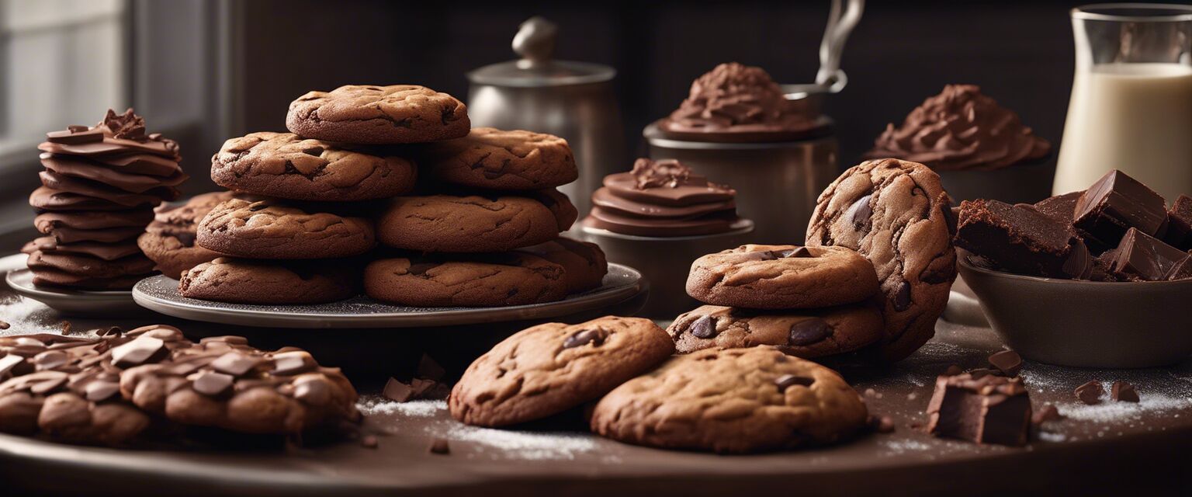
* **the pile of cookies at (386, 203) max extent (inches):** 5
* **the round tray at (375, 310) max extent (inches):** 7
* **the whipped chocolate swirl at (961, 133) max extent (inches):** 3
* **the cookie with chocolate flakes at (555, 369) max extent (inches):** 3
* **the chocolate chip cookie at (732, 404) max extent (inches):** 3
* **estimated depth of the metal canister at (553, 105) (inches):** 35
